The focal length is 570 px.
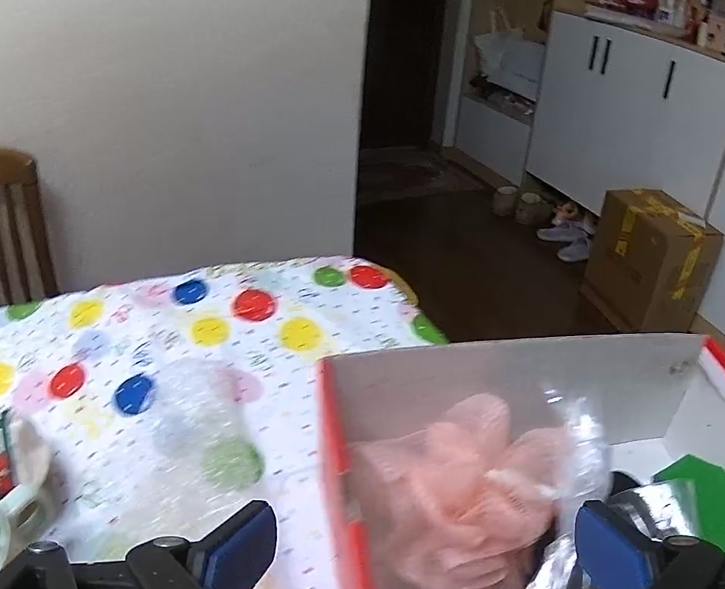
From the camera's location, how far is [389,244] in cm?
227.3

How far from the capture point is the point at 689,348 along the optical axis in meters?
0.365

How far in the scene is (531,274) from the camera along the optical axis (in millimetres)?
2141

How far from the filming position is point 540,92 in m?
2.397

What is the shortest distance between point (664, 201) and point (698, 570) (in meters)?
2.013

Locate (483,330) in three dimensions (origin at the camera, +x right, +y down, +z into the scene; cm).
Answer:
(38.6, 11.3, 181.1)

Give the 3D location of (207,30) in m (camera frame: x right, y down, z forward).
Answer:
(-0.327, -0.551, 1.071)

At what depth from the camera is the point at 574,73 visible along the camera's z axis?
7.136 ft

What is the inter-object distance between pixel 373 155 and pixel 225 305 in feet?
8.655

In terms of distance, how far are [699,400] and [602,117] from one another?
6.591 ft

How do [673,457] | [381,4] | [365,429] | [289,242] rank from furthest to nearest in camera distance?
[381,4], [289,242], [673,457], [365,429]

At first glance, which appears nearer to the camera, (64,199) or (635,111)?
(64,199)

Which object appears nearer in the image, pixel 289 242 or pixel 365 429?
pixel 365 429

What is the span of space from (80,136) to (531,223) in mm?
1951

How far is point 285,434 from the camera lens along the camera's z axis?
41.6 centimetres

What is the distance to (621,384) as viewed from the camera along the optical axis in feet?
1.230

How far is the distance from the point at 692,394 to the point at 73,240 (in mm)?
1220

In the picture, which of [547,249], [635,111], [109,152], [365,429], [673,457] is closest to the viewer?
[365,429]

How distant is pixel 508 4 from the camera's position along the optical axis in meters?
2.737

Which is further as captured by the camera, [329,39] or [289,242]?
[289,242]

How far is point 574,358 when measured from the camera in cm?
35.6

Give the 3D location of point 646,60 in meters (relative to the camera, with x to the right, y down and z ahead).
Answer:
(1.008, -0.904, 1.811)

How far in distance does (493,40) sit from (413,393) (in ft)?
9.336
